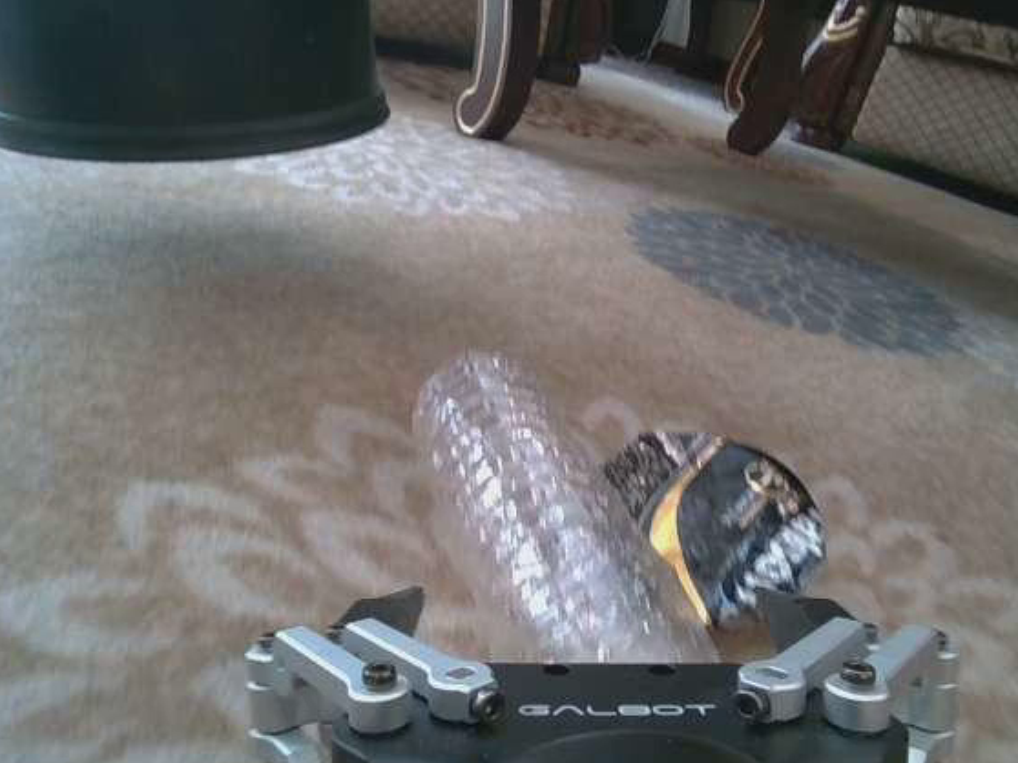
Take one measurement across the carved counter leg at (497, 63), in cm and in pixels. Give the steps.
True span ~ 7.9 cm
Opposite edges: (475, 59), (534, 72)
Apparent span = sqrt((534 - 475)**2 + (72 - 59)**2) = 60 px
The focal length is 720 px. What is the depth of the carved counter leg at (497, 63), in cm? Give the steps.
Distance = focal length * true span / apparent span = 720 * 7.9 / 60 = 94.8 cm
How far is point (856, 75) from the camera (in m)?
1.66
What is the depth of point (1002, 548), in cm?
38.4
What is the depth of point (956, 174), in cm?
158.8
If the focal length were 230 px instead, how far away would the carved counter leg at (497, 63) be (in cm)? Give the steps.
Distance = focal length * true span / apparent span = 230 * 7.9 / 60 = 30.3 cm
